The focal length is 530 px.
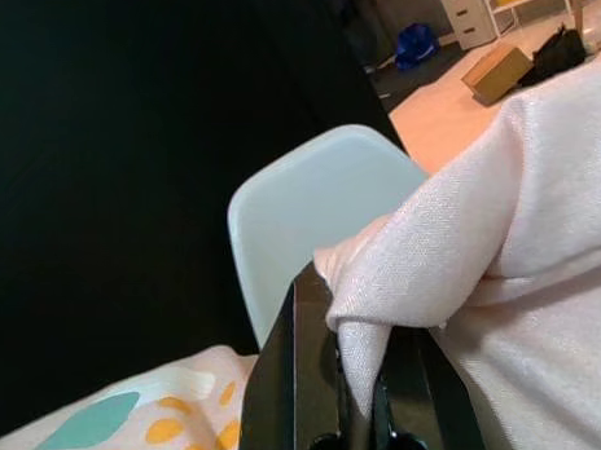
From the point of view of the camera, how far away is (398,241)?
2.93 inches

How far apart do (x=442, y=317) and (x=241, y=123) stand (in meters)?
0.773

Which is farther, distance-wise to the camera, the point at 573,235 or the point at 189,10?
the point at 189,10

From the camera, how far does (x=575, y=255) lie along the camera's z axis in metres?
0.077

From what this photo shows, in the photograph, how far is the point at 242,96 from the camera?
0.823 metres

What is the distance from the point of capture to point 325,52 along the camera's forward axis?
35.59 inches

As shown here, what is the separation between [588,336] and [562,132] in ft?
0.098

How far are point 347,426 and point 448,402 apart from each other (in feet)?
0.048

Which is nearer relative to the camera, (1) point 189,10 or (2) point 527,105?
(2) point 527,105

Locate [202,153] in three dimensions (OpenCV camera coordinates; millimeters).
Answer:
(-148, -109, 794)

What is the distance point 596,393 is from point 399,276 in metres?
0.032

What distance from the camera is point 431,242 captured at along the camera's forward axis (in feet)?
0.242

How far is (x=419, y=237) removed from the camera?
0.074 m

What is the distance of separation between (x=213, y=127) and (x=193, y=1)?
0.193 metres

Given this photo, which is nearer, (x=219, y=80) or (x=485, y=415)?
(x=485, y=415)

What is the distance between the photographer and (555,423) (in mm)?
77

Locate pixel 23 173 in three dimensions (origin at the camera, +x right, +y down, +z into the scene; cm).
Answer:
(-39.9, -7.4, 75.0)

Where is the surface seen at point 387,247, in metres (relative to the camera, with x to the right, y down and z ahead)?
(0.012, 0.003, 0.075)

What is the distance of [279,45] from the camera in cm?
85.5

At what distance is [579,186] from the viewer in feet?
0.243
